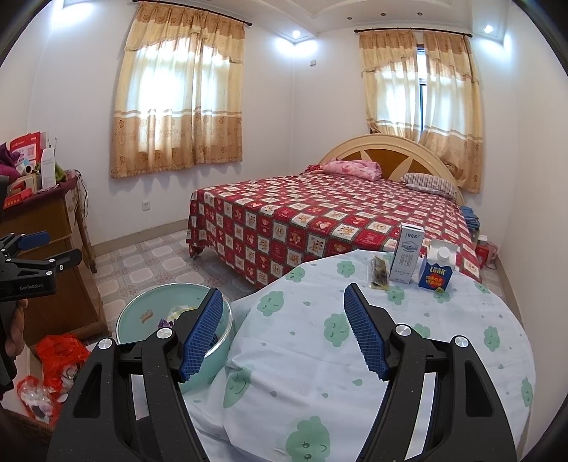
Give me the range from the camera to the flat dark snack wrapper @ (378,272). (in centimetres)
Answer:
approx. 45.7 cm
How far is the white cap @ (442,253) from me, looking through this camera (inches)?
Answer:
approx. 14.9 in
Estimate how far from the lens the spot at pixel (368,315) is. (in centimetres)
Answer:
approx. 8.2 cm
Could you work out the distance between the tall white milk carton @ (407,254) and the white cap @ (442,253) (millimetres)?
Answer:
approx. 86 mm
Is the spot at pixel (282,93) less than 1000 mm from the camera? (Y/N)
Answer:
N
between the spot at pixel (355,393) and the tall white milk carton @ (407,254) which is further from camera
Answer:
the tall white milk carton @ (407,254)
